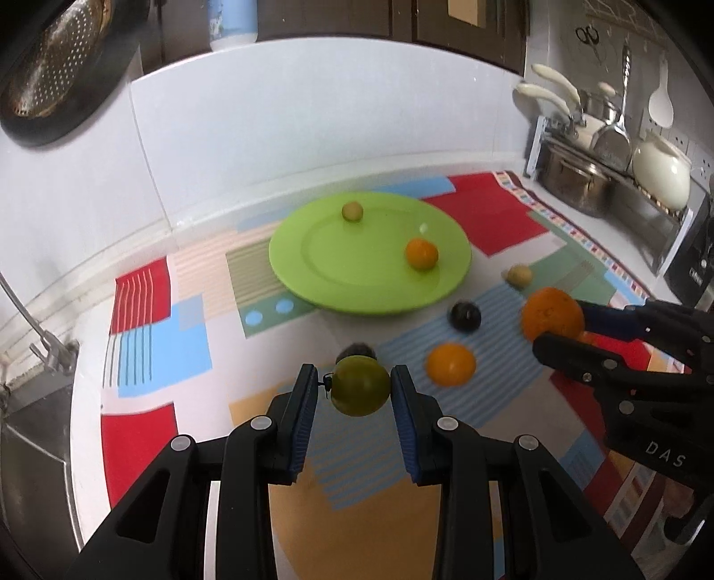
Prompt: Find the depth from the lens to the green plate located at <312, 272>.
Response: About 261 mm

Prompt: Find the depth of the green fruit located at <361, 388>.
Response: About 108 mm

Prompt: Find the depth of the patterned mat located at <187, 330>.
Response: About 228 mm

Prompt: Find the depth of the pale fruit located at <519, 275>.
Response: About 246 mm

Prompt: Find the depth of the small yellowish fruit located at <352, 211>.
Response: About 323 mm

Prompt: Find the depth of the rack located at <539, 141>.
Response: About 419 mm

